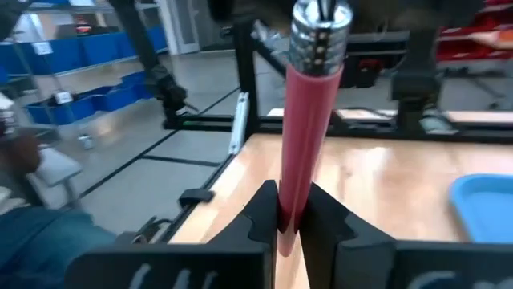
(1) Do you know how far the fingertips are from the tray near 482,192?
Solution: 41.5cm
